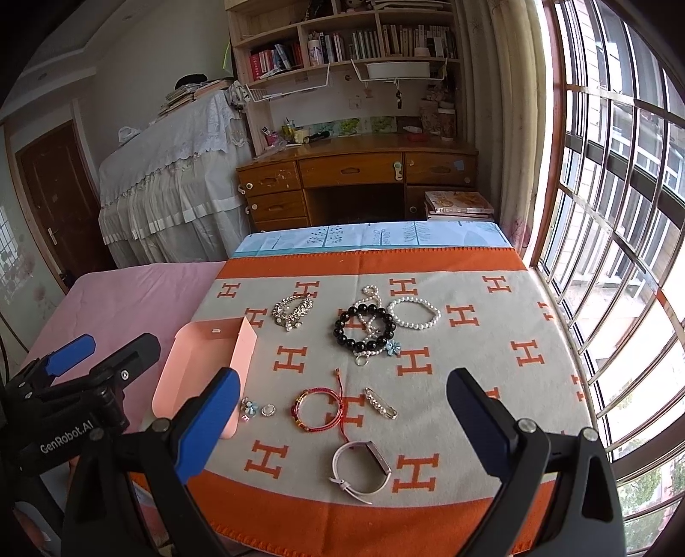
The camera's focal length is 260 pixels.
depth of point (338, 172) ... 112.1 centimetres
camera depth of point (480, 184) ... 100.1 centimetres
far object point (474, 224) vs point (388, 199) ... point (388, 199)
point (376, 214) to point (338, 172) dist ... 43.9 centimetres
depth at point (146, 263) ... 155.2 centimetres
point (263, 459) depth value ... 25.8 centimetres
depth of point (376, 214) ... 149.1 centimetres
